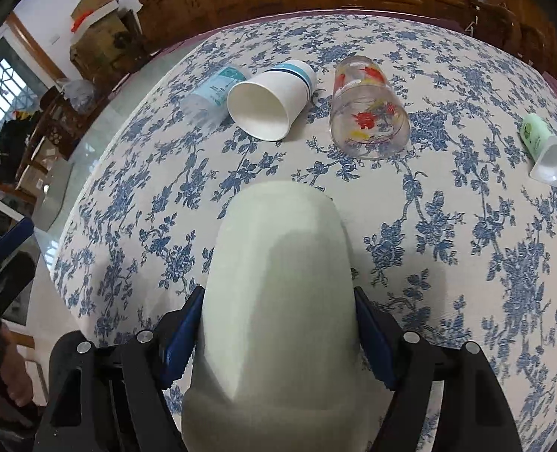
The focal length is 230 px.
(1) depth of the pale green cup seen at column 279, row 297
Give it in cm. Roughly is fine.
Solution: Roughly 8cm
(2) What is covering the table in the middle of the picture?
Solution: It is a white tablecloth with a blue floral pattern.
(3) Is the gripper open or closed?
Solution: The gripper is open, with its fingers spread apart.
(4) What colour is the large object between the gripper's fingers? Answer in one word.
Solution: Green
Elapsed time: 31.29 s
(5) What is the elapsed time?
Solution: The elapsed time is 31.29 s.
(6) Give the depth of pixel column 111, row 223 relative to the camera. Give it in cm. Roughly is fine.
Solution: Roughly 25cm
